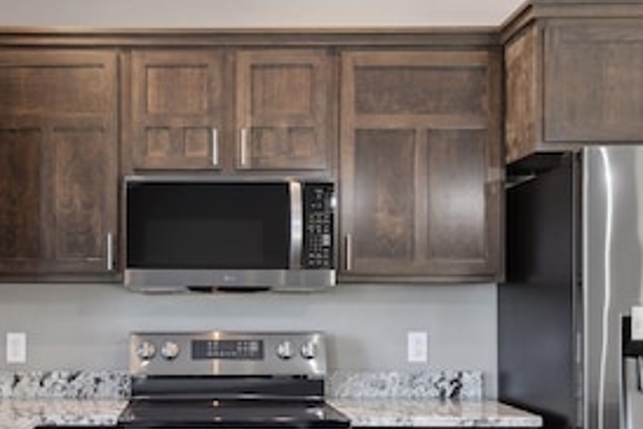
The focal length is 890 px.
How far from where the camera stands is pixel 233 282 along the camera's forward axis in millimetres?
3236

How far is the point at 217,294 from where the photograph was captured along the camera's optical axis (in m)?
3.53

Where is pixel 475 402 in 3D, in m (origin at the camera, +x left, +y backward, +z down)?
(-0.59, -3.61, 0.74)

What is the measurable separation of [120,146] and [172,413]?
101cm

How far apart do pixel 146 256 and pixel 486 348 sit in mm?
1444

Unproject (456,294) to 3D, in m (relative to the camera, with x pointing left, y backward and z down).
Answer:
(-0.53, -3.73, 0.33)

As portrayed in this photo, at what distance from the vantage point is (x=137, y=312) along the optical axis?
11.6ft

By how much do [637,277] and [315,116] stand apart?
48.0 inches

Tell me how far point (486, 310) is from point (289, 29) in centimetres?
136

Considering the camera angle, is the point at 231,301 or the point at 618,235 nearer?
the point at 618,235

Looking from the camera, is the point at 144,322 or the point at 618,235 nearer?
the point at 618,235

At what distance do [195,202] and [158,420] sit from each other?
827mm

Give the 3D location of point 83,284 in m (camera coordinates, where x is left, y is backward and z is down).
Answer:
(0.94, -3.46, 0.28)

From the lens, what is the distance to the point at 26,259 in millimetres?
3194

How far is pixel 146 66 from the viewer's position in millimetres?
3334

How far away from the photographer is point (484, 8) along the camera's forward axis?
3888 millimetres

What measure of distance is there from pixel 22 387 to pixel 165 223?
913 millimetres

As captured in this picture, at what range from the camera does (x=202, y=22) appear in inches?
147

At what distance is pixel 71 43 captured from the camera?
10.8ft

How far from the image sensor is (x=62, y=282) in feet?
10.6
